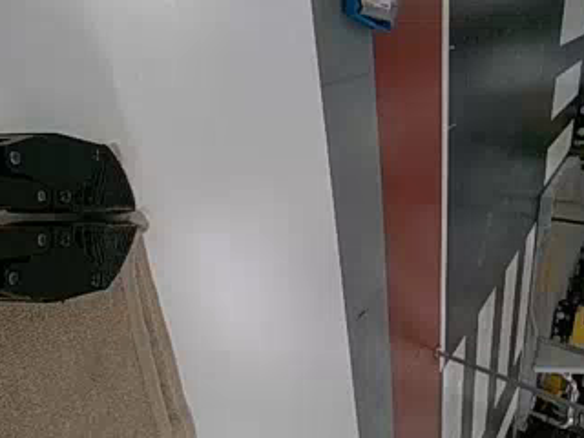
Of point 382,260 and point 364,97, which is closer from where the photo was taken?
point 364,97

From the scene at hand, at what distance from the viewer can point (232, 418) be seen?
34.5 cm

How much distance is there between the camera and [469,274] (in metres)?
3.657

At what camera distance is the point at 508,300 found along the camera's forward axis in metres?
5.070

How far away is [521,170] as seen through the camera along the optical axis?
458.7cm

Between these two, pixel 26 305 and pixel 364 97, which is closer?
pixel 26 305

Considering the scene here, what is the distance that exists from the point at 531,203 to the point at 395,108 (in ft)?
13.313

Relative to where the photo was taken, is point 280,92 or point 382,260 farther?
point 382,260

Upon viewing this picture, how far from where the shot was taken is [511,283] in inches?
199.10

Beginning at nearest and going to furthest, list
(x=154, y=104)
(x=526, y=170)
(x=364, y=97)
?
(x=154, y=104), (x=364, y=97), (x=526, y=170)

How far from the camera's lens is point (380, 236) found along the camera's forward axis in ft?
7.378

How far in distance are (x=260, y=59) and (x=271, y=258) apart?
0.165 m

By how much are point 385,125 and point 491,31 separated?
5.865 ft

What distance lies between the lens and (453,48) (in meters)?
2.645

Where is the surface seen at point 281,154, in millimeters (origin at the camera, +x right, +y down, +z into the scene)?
(-9, -55, 338)

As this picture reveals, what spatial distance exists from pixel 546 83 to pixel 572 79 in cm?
170.0

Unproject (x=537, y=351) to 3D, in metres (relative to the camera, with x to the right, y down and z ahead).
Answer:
(3.808, 2.061, 6.364)

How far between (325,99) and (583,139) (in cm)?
739.7

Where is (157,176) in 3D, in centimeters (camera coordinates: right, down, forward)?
(-8.7, -2.8, 25.1)

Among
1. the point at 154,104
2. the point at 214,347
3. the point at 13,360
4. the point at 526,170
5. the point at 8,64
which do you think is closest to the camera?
the point at 8,64

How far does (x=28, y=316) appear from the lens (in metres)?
0.204

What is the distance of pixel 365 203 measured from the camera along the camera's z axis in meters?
2.077

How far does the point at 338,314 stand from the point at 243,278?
0.163m
